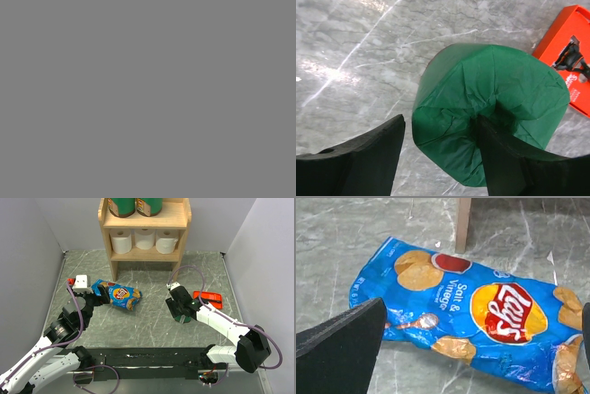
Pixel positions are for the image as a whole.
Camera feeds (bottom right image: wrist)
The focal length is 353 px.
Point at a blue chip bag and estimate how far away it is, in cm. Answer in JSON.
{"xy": [478, 314], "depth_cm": 41.4}
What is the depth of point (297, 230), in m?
0.516
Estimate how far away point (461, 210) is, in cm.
45.7
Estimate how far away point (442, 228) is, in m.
0.558
